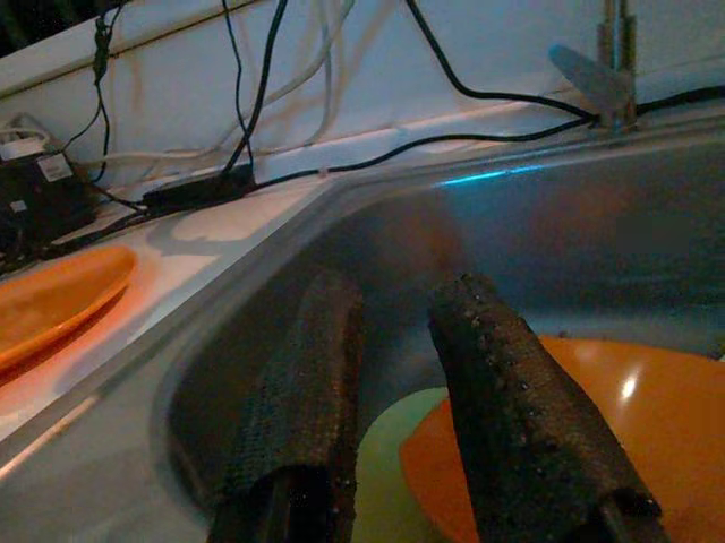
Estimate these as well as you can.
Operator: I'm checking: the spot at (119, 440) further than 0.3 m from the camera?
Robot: No
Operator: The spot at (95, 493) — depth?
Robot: 14.6 cm
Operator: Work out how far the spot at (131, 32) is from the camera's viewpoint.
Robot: 52.8 cm
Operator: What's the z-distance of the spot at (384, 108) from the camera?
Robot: 51.4 cm
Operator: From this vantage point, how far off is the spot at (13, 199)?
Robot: 59.0 cm
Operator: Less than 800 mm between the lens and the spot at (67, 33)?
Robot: Yes
